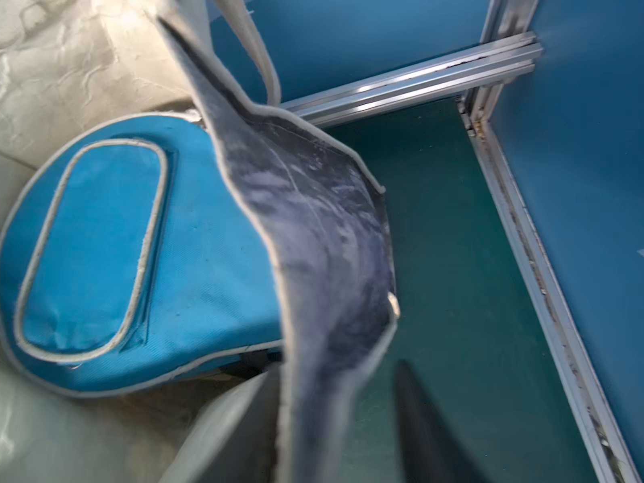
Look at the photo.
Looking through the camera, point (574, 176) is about 9.9 inches away.
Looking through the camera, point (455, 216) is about 13.3 inches away.
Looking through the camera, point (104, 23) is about 7.4 inches away.
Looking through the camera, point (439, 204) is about 13.7 inches away.
